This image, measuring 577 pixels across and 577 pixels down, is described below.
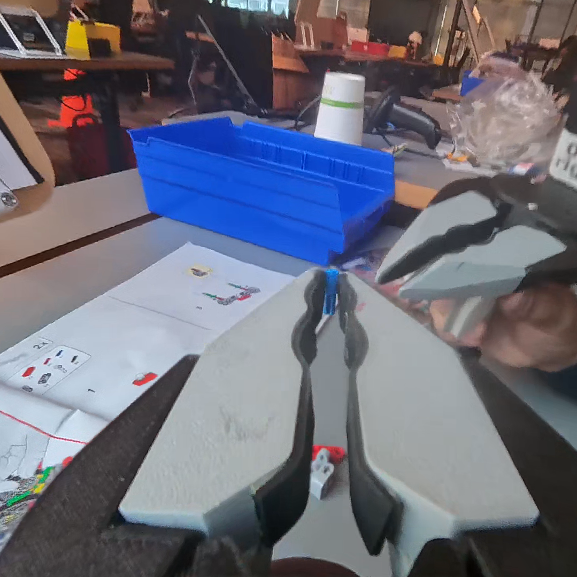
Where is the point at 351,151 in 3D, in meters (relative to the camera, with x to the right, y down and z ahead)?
(0.096, -0.196, 0.636)

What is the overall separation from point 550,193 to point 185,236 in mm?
413

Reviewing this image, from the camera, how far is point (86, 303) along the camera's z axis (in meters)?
0.395

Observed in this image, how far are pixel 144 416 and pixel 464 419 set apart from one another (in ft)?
0.195

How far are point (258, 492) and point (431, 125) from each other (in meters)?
0.874

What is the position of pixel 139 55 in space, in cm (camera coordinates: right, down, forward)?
(-66.5, -105.6, 215.4)

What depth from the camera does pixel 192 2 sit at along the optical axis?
13.224 ft

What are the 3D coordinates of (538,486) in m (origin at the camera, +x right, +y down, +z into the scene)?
(0.040, 0.032, 0.063)

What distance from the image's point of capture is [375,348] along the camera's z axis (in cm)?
9.5

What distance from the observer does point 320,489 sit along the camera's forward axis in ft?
0.778

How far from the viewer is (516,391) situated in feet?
1.098

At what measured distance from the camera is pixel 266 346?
0.098 m

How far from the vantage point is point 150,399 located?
86mm

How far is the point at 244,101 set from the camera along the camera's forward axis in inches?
34.52

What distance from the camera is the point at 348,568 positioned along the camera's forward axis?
0.210 m
